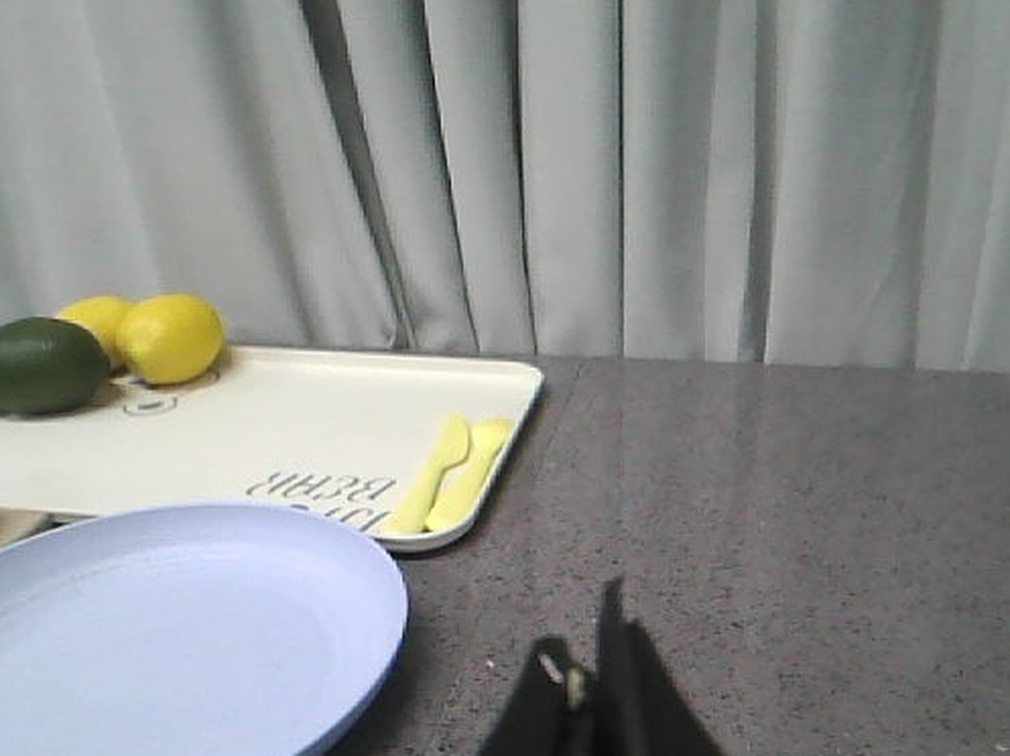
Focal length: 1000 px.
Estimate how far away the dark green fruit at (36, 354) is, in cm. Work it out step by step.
Real size ≈ 6.4 cm
Endpoints: (36, 318), (36, 413)
Apparent size = 413 - 318 = 95 px
Distance from the camera = focal length * real size / apparent size = 1000 * 6.4 / 95 = 67.4 cm
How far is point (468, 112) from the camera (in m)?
0.74
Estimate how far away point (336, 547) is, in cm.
49.8
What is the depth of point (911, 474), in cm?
61.6
